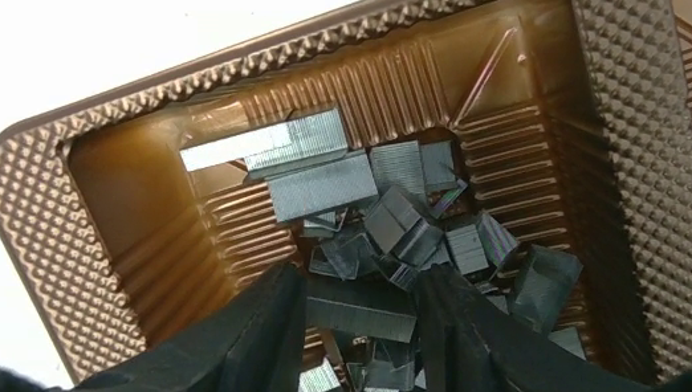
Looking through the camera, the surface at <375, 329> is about 15 cm away.
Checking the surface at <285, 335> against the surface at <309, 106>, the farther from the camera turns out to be the surface at <309, 106>.
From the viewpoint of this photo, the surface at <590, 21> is 10 cm away.
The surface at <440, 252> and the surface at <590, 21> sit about 7 cm from each other.
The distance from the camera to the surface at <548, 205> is 14 cm.
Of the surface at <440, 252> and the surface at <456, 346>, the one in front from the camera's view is the surface at <456, 346>.
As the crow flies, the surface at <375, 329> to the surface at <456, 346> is 5 cm.
